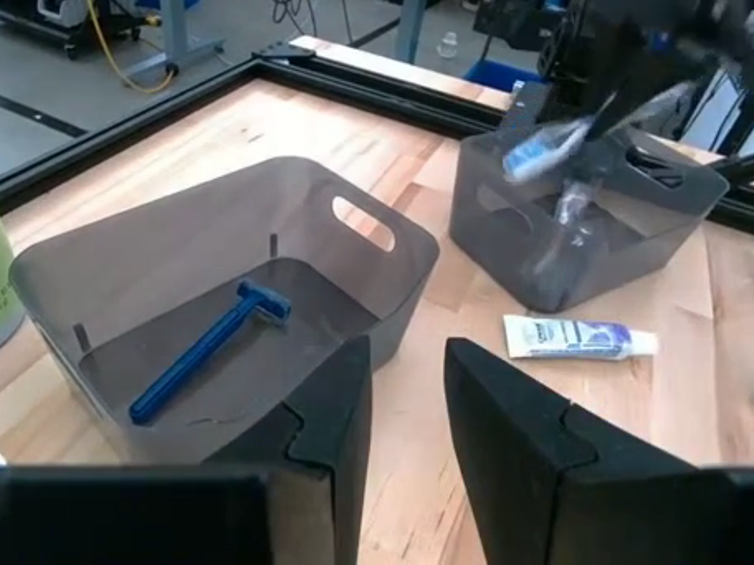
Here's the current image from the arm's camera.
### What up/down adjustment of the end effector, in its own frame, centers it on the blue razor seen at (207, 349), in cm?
9.3 down

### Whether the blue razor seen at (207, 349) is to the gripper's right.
no

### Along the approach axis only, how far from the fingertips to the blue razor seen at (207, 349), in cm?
18.1

